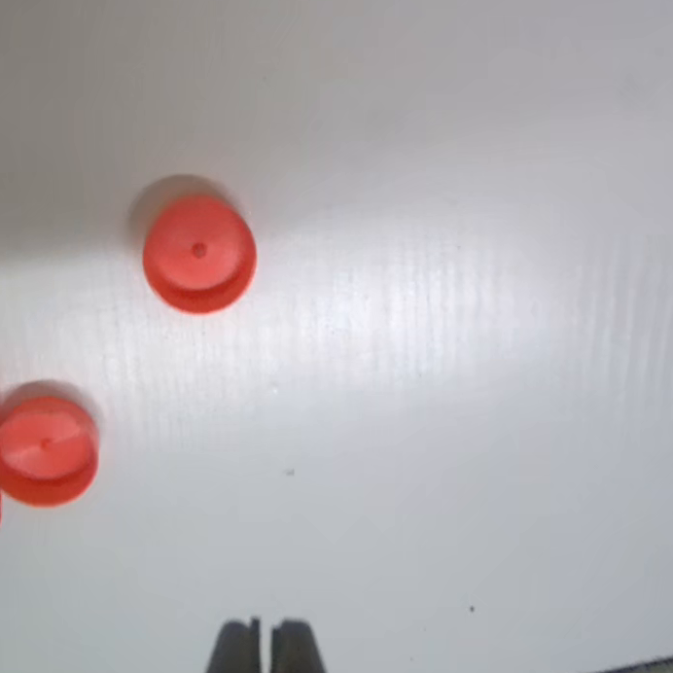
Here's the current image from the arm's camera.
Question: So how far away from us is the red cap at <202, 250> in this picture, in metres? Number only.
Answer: 0.156

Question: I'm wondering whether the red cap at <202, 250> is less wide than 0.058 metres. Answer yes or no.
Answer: Yes

